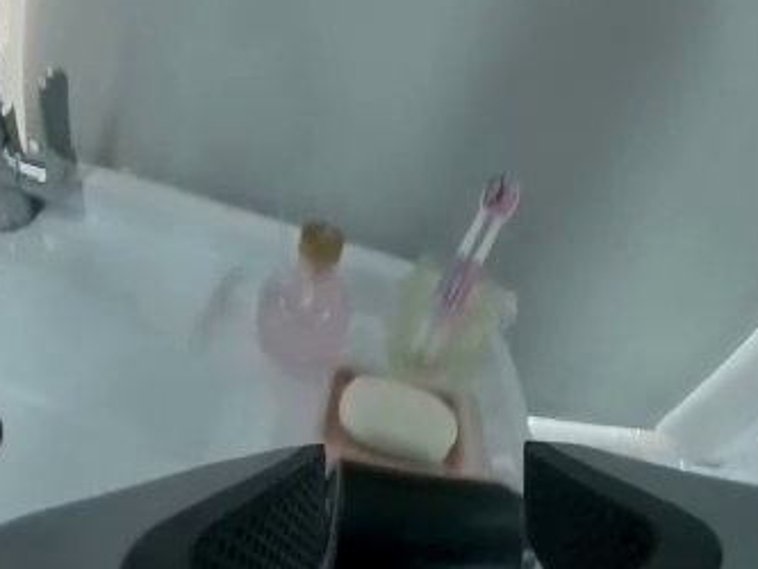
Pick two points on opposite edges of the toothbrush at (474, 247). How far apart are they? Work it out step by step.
Physical size ≈ 17.2 cm
Endpoints: (421, 355), (509, 180)
Size in the image = √((509 − 421)² + (355 − 180)²) = 196 px
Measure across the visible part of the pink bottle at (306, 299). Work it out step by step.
Physical size ≈ 6.9 cm
Endpoints: (260, 299), (347, 299)
Size in the image = 347 − 260 = 87 px
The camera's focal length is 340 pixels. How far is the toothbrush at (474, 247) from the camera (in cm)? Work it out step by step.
Distance from the camera = focal length × physical size ÷ size in the image = 340 × 17.2 ÷ 196 = 29.8 cm
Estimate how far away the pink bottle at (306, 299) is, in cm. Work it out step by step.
Distance from the camera = focal length × physical size ÷ size in the image = 340 × 6.9 ÷ 87 = 27.0 cm
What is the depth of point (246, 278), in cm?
29.9
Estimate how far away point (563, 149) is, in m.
0.417
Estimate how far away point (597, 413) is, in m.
0.735
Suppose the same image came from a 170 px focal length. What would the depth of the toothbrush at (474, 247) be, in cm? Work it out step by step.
Distance from the camera = focal length × physical size ÷ size in the image = 170 × 17.2 ÷ 196 = 14.9 cm
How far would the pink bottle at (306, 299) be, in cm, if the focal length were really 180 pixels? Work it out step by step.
Distance from the camera = focal length × physical size ÷ size in the image = 180 × 6.9 ÷ 87 = 14.3 cm
